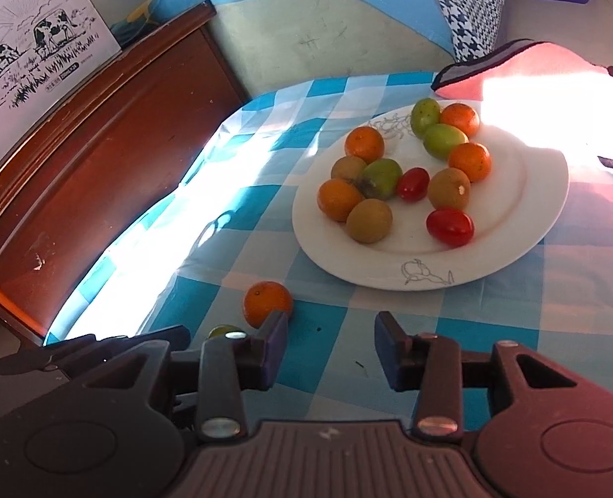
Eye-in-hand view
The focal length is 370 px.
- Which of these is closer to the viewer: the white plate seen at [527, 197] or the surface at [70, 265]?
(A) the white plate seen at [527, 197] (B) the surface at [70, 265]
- A
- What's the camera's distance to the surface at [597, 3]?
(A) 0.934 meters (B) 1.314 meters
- A
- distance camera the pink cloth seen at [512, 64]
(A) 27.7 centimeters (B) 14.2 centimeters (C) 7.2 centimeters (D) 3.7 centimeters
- A
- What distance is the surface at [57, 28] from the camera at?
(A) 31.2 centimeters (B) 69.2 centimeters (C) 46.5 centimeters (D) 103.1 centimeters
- A
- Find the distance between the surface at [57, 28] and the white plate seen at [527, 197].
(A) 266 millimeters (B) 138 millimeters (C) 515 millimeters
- C
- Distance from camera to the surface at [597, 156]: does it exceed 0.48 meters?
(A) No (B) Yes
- A
